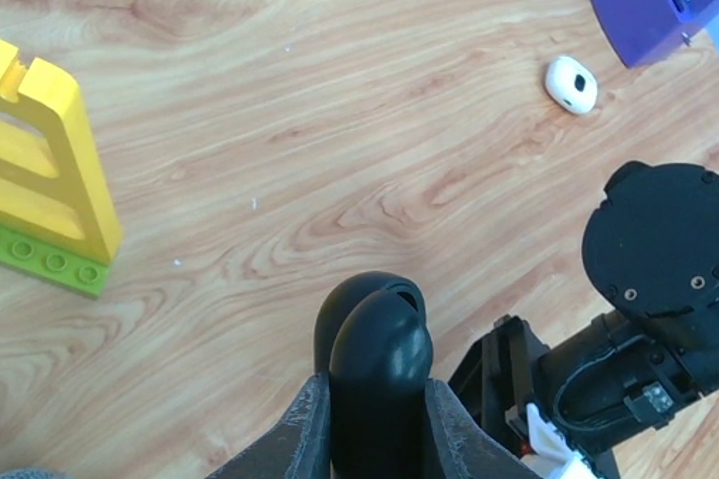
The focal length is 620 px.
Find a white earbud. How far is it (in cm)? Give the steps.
Location: (572, 87)
Edge pixels: (550, 64), (594, 107)
Size in pixels = √((594 - 550)² + (107 - 64)²) = 62 px
Physical size ≈ 5.7 cm
Depth = focal length · physical size / size in pixels = 620 · 5.7 / 62 = 57.0 cm
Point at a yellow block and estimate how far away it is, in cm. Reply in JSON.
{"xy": [0, 167], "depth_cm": 25.0}
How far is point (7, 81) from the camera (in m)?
0.20
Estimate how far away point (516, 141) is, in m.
0.53
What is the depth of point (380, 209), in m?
0.43
